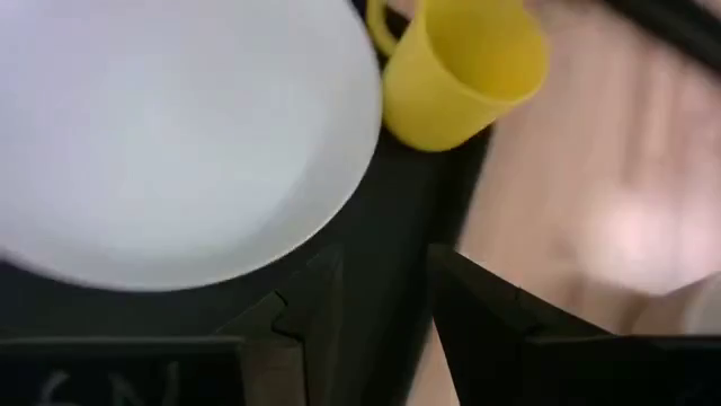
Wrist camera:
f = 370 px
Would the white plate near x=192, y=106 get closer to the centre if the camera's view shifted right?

no

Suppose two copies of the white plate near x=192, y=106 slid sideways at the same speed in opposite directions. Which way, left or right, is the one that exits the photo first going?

left

